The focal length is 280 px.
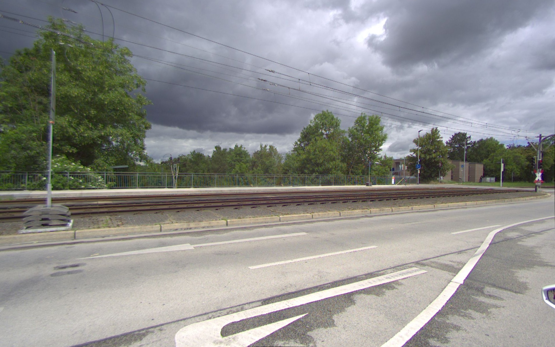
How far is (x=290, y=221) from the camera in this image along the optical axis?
9.21m

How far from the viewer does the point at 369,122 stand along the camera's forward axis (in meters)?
39.3

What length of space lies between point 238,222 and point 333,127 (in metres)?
38.5

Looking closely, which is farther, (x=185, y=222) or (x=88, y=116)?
(x=88, y=116)

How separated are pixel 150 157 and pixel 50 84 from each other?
2049 centimetres

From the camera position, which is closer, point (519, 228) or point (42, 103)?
point (519, 228)

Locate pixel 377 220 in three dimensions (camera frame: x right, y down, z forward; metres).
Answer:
(3.22, 1.42, 9.32)

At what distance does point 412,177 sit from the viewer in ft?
171

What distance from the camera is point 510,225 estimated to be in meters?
8.78

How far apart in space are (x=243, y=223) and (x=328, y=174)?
2574 centimetres

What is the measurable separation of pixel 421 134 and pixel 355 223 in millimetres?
51367

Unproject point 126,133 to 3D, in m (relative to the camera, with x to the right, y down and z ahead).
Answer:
(-11.74, -3.13, 21.78)

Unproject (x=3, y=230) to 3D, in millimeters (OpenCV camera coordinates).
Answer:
(-5898, 1128, 6082)

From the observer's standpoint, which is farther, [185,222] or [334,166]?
[334,166]

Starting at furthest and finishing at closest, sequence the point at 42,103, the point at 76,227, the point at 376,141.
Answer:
the point at 376,141, the point at 42,103, the point at 76,227

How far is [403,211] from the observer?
1189cm

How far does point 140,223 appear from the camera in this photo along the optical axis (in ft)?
24.3

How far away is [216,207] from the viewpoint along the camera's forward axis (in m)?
11.0

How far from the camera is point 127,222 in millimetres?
7376

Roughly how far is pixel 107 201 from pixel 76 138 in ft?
43.9

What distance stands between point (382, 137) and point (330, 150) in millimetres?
8920

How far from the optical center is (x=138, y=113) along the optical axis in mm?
25131

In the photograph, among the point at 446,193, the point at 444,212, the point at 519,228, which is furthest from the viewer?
the point at 446,193
